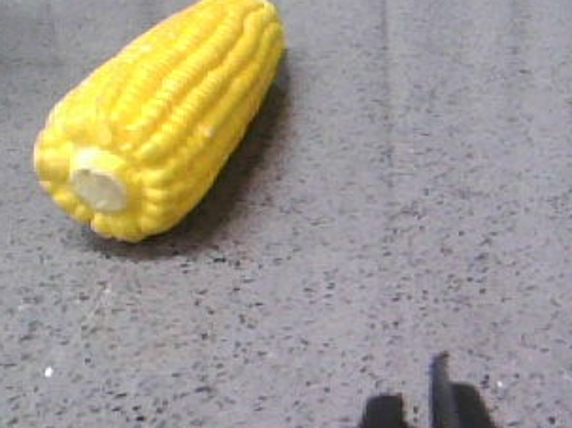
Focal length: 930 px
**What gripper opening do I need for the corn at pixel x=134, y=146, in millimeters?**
51

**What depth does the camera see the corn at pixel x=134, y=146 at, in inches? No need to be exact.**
11

